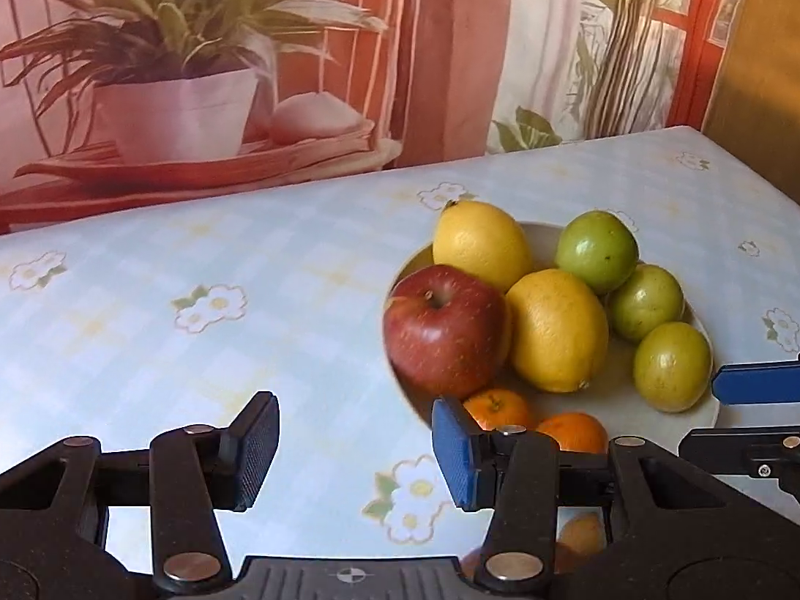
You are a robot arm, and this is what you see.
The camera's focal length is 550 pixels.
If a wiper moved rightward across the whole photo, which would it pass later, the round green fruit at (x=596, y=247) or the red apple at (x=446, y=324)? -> the round green fruit
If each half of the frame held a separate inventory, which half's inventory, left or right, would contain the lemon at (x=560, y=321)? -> right
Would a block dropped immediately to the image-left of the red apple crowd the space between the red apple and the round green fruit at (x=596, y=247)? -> no
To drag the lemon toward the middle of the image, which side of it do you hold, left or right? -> left
